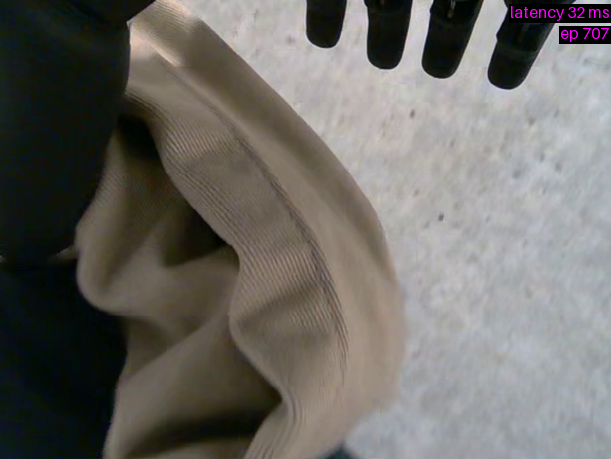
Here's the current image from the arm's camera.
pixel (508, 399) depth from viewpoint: 0.512m
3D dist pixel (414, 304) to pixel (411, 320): 0.020m
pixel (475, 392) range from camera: 0.514m
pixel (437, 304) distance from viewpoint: 0.523m
